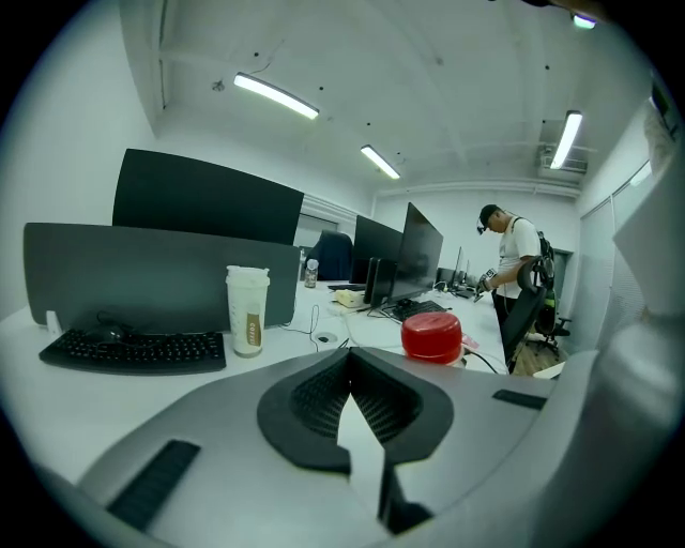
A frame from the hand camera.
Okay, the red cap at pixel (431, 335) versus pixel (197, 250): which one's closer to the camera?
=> The red cap at pixel (431, 335), I think.
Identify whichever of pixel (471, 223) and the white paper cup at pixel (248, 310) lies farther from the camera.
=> pixel (471, 223)
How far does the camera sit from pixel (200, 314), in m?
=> Looks like 0.31 m.
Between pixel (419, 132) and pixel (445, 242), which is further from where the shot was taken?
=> Pixel (445, 242) is more distant.
